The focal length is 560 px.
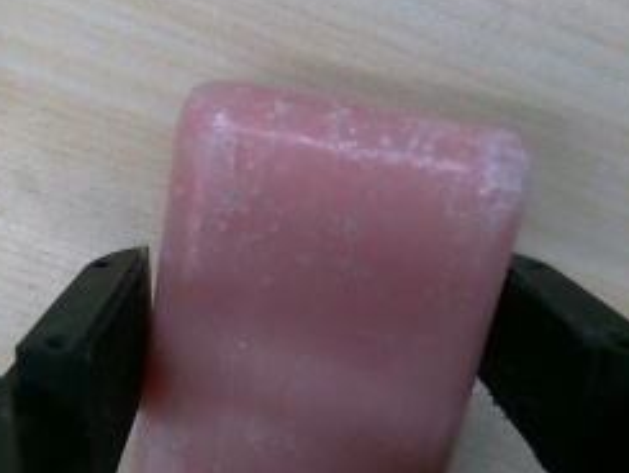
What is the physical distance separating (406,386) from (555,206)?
53 millimetres

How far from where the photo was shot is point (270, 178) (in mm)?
70

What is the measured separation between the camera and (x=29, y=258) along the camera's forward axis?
0.111 m

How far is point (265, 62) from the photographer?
0.104 metres

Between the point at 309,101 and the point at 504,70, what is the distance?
0.163 feet

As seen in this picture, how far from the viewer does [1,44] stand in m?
0.104

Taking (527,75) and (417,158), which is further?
(527,75)

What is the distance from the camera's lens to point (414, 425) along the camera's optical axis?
0.251 feet

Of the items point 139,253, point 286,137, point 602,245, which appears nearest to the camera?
point 286,137

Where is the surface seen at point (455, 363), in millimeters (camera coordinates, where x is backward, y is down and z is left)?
(-75, 17, -18)

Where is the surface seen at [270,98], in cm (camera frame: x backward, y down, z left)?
(-7.0, -1.7, 0.6)

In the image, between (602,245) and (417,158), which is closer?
(417,158)

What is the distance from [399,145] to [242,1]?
0.051 meters

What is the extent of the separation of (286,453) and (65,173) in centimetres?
7.0

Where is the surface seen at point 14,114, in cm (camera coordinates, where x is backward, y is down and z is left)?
(-10.6, -2.4, 6.0)

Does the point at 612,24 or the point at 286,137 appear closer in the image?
the point at 286,137

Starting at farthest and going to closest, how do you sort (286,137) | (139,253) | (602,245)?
1. (602,245)
2. (139,253)
3. (286,137)

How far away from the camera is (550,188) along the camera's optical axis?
10.8cm

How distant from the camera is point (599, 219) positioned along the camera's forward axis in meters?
0.109

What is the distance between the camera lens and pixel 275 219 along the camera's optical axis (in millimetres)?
71

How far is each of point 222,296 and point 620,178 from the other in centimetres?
7.9

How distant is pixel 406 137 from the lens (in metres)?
0.070
